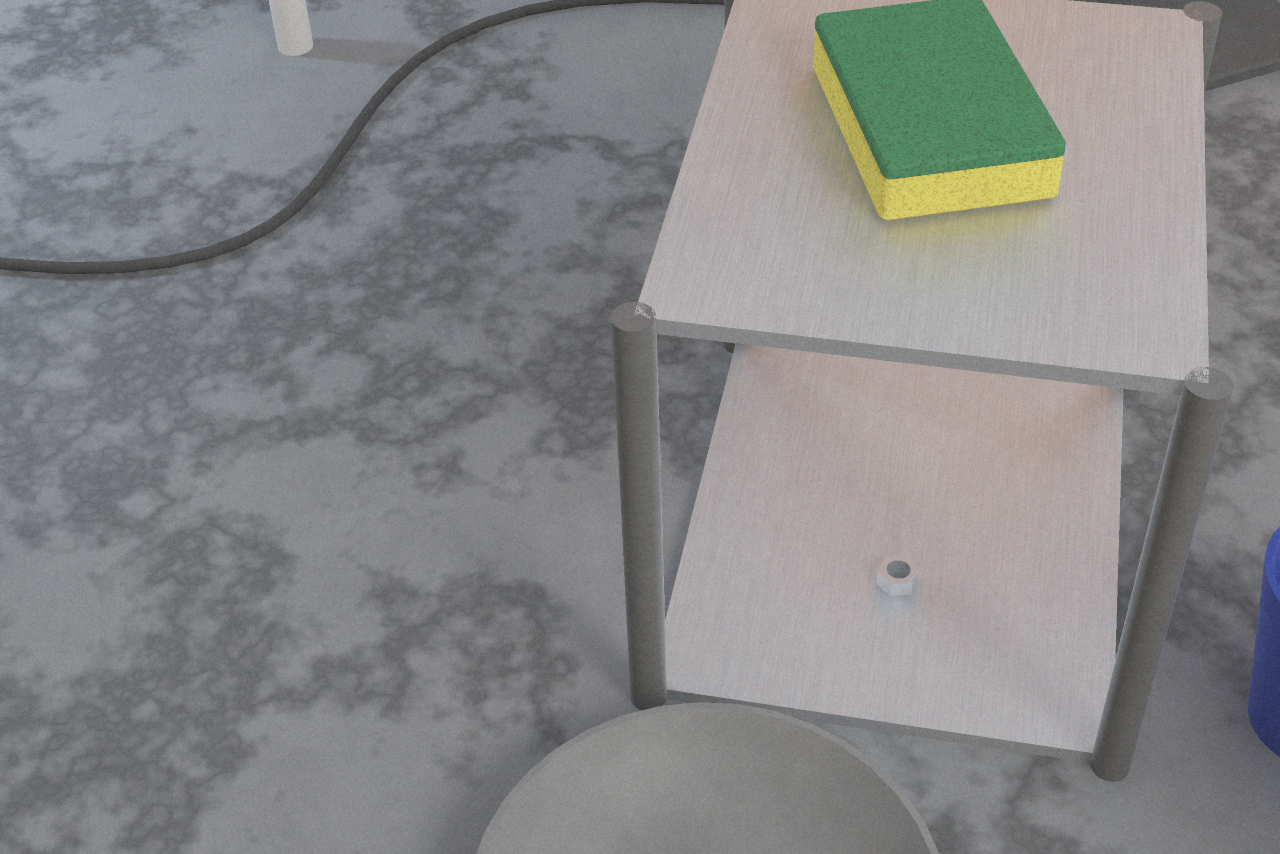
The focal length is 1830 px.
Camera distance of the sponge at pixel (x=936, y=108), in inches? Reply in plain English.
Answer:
26.3 inches from the camera.
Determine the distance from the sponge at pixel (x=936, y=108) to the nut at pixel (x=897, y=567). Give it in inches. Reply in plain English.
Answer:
They're about 9.0 inches apart.
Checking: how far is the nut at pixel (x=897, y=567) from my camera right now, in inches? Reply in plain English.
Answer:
32.0 inches.
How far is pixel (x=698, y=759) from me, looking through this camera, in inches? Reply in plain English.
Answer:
Roughly 28.9 inches from the viewpoint.
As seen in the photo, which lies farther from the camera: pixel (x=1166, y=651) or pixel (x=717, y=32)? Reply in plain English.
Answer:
Looks like pixel (x=717, y=32).
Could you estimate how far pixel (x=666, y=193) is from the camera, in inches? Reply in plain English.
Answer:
I'd say 40.4 inches.
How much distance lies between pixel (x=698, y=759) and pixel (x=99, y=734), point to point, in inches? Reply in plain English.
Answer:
It comes to 10.0 inches.
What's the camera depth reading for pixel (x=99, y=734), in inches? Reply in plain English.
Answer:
I'd say 30.4 inches.
